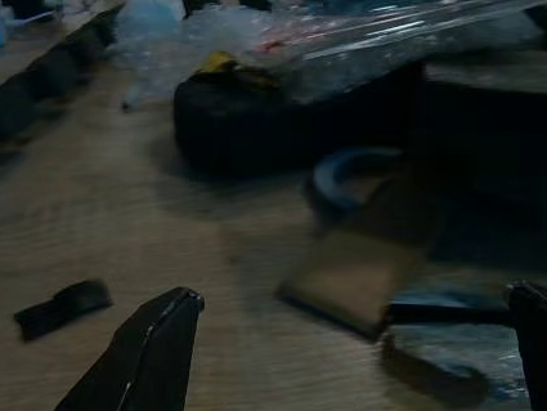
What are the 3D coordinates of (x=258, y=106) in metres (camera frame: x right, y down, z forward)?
(-0.006, -0.045, 0.245)

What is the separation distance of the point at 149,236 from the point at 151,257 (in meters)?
0.013

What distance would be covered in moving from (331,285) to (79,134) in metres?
0.184

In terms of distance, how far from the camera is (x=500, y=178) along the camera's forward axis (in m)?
0.214

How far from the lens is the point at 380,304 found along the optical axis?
0.172 meters

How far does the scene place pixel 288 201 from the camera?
0.761 ft

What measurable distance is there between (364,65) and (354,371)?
0.140 m

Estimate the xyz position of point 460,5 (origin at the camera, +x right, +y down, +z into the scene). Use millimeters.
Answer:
(82, -87, 230)

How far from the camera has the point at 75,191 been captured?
0.246 m

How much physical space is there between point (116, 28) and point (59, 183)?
206 mm

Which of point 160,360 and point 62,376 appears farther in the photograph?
point 62,376

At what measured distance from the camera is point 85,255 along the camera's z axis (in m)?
0.204

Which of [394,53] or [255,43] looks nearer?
[394,53]

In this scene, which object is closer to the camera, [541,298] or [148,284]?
[541,298]

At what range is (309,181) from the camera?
24.7 cm

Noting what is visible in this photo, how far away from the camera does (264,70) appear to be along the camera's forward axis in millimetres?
257

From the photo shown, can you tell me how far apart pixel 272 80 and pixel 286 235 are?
0.083 m

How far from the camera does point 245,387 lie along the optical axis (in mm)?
148

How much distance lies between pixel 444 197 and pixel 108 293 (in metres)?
0.141

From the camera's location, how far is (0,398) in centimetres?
15.1

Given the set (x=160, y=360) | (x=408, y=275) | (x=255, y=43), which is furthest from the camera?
(x=255, y=43)

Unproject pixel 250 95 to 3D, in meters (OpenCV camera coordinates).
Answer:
(-0.010, -0.052, 0.257)

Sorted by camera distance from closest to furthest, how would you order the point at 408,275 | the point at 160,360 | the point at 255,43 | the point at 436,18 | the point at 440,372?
1. the point at 160,360
2. the point at 440,372
3. the point at 408,275
4. the point at 436,18
5. the point at 255,43
